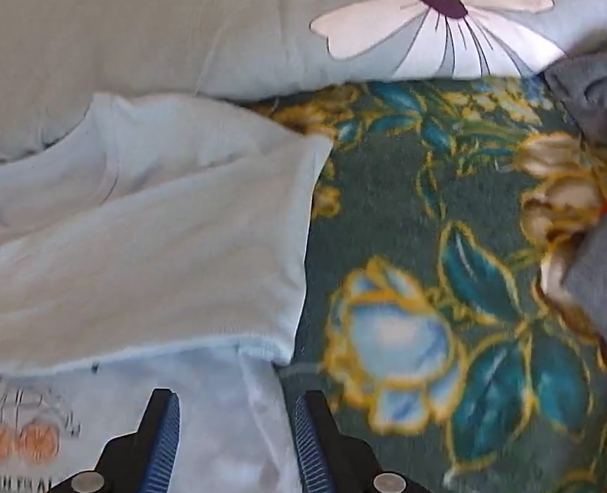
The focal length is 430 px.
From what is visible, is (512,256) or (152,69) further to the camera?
(152,69)

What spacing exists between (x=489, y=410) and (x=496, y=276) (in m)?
0.070

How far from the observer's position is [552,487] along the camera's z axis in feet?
0.527

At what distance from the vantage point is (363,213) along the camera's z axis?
0.801ft

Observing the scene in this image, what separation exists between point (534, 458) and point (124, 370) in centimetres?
21.9

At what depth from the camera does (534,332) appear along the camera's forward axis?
0.199 metres

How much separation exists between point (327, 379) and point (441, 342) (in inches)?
2.34

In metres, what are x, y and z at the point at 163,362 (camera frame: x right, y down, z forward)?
(-0.074, 0.061, 0.215)

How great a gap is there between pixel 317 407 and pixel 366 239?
140mm

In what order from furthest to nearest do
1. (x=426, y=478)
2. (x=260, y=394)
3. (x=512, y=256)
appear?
(x=512, y=256) → (x=260, y=394) → (x=426, y=478)

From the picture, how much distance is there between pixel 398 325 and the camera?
0.211 m

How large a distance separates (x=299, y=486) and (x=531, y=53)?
297 millimetres

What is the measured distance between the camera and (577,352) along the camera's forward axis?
19.0 centimetres

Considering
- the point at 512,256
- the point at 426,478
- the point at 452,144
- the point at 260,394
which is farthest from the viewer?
the point at 452,144

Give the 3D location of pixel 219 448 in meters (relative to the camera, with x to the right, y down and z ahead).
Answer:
(-0.038, 0.097, 0.189)

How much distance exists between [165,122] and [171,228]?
0.235 feet

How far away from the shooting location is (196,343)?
191mm

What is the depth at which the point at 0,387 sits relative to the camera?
8.39 inches

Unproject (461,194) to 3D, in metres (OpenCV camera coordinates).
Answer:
(0.094, -0.031, 0.243)

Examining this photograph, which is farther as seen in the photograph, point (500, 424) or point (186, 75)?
point (186, 75)

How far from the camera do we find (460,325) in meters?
0.207

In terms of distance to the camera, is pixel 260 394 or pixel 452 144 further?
pixel 452 144

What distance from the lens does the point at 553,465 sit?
0.165 meters
